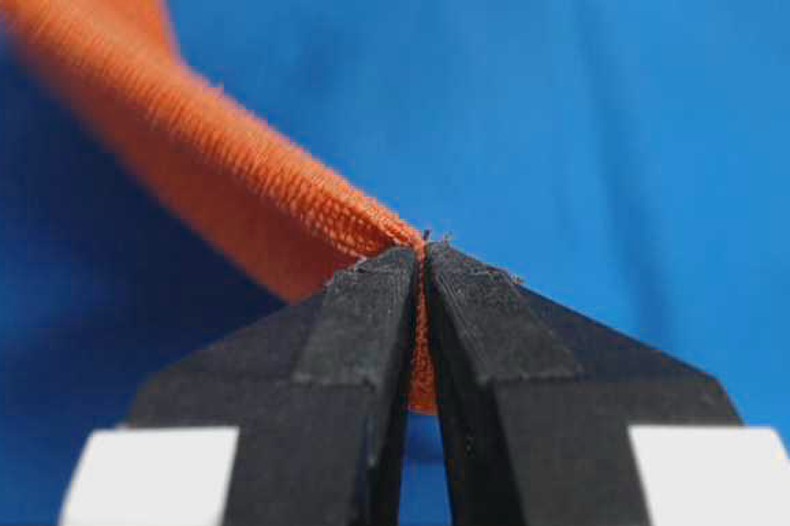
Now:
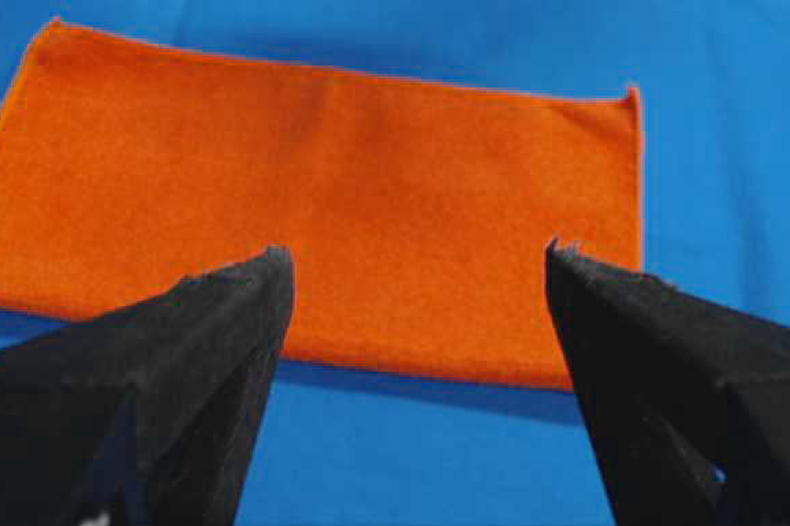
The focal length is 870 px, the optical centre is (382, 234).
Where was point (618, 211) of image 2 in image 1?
hidden
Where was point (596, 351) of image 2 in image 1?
on the gripper
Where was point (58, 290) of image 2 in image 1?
out of view
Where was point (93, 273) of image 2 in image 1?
out of view
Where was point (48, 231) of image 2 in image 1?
out of view
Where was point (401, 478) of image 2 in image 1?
out of view
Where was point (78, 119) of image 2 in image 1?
out of view
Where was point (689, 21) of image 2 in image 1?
out of view
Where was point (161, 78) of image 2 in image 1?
out of view
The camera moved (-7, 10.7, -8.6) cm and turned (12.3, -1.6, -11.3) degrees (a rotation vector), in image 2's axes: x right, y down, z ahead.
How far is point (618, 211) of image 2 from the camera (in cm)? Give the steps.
In image 1: hidden, so can't triangulate
Depth by eye ≈ 38.5 cm
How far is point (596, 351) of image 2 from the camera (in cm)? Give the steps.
In image 1: it moves with the camera, so can't triangulate
Depth by eye ≈ 13.2 cm
